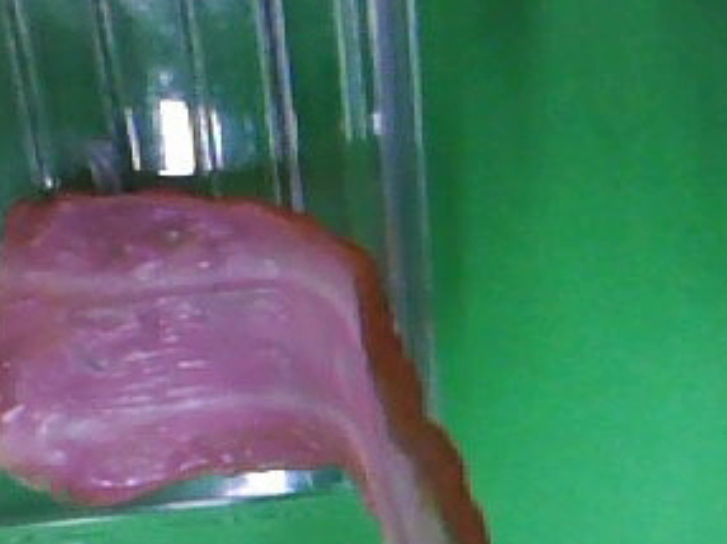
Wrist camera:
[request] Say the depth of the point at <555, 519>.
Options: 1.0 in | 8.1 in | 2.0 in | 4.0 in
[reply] 8.1 in
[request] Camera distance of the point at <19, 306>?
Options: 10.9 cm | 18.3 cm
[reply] 18.3 cm
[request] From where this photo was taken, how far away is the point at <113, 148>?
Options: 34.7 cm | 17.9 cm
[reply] 17.9 cm
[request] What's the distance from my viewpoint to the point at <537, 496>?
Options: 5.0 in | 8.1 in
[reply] 8.1 in
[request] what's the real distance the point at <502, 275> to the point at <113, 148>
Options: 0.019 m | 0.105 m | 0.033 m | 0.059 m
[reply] 0.059 m
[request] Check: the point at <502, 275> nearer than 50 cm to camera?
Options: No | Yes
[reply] Yes
